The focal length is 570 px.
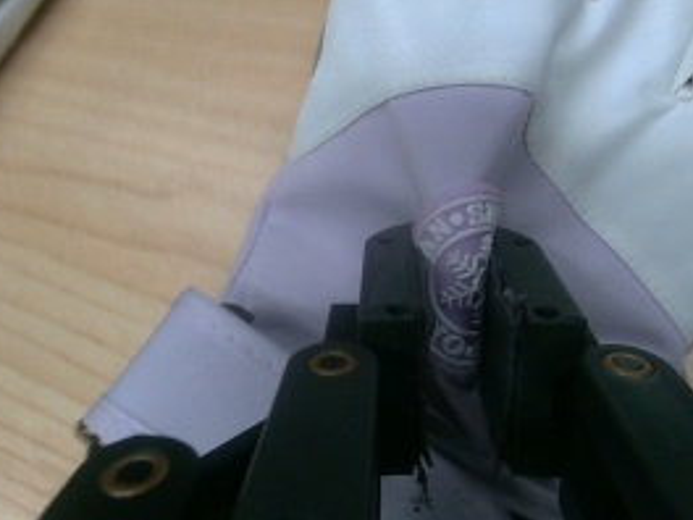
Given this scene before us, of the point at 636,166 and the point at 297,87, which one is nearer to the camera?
the point at 636,166

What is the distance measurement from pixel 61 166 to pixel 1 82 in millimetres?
44

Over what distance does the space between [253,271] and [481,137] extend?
57 mm

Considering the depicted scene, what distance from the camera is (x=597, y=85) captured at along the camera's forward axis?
0.118m

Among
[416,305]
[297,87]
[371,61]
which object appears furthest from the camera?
[297,87]

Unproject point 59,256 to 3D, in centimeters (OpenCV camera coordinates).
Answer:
(-7.8, -0.1, 16.3)

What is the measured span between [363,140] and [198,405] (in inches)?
2.17

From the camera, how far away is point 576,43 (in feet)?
0.387

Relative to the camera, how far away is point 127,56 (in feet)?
0.616

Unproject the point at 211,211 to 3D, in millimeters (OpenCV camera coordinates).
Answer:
(-37, -13, 160)

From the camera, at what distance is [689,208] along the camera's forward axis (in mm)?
112

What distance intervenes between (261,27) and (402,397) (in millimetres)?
146

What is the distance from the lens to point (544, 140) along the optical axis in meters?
0.116

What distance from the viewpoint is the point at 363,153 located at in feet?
0.358

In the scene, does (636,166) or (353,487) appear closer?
(353,487)

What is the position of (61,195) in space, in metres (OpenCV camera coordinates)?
(-0.082, -0.019, 0.170)

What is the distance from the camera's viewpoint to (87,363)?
0.149 meters

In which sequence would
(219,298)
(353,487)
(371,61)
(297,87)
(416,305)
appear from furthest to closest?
(297,87) > (219,298) > (371,61) > (416,305) > (353,487)

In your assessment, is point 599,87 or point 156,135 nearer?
point 599,87

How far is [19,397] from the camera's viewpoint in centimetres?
14.8

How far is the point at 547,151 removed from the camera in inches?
4.57

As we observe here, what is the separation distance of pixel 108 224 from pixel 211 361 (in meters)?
0.085

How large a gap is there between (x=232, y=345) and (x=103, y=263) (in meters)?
0.078
